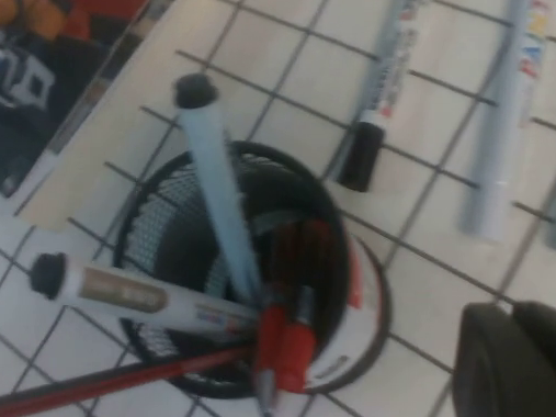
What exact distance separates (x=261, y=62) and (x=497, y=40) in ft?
0.399

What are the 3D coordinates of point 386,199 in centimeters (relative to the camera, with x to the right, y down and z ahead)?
(5.2, -0.4, 32.2)

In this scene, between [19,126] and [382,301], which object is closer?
[382,301]

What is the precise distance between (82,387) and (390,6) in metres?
0.257

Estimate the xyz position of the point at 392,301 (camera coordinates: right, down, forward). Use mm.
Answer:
(53, 43, 308)

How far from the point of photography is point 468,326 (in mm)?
106

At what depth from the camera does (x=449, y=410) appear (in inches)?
11.30

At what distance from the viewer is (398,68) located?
1.082ft

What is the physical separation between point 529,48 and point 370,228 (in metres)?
0.109

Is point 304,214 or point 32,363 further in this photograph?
point 32,363

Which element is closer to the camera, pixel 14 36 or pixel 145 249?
pixel 145 249

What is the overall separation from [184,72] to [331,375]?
202 mm

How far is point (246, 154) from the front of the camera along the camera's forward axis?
0.867 ft

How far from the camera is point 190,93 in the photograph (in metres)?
0.223

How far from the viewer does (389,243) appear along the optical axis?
31.6cm

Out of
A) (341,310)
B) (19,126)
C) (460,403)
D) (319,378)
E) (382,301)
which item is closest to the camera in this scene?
(460,403)

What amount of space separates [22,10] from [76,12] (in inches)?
1.59

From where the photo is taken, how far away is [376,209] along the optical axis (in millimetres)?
323

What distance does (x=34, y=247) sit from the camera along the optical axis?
1.263ft

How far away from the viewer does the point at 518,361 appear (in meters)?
0.092

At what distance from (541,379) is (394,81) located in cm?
25.6

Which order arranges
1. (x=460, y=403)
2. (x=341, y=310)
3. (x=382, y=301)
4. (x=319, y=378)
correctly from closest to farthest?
(x=460, y=403) < (x=341, y=310) < (x=319, y=378) < (x=382, y=301)

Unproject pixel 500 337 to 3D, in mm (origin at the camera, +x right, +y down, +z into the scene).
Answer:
(33, 19, 99)
